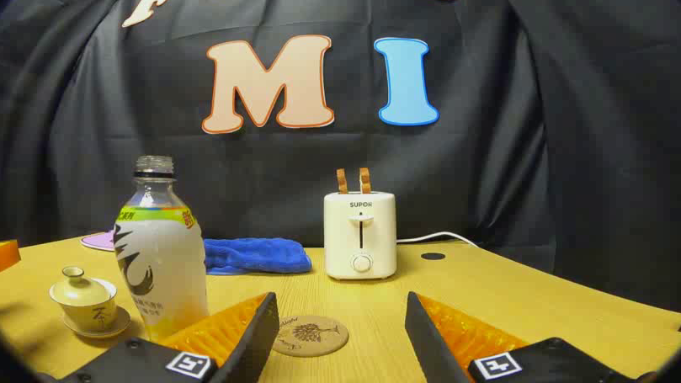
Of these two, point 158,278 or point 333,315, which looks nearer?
point 158,278

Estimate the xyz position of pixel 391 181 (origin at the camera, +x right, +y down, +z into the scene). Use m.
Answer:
(0.139, -0.031, 0.732)

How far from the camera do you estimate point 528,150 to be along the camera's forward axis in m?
0.71

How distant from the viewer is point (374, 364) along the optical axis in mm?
216

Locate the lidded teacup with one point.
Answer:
[87, 299]

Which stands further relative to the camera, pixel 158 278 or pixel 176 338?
pixel 158 278

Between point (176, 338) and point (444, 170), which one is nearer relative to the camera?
point (176, 338)

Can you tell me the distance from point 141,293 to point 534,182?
0.98 m

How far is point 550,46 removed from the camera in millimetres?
590

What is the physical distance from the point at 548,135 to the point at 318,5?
910 millimetres

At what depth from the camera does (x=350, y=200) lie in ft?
1.51

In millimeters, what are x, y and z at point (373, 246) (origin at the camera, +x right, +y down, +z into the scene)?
(57, 109, 460)

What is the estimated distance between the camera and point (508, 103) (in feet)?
2.34

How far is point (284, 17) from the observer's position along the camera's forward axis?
67.0 cm

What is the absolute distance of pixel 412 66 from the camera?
27.88 inches

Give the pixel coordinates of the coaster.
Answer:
[310,335]

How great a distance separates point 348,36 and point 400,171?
0.49 metres

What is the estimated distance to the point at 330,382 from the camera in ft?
0.61

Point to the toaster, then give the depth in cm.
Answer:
(360, 236), 45.9 cm

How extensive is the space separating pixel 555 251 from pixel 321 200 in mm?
805

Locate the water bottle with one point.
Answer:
[162, 254]
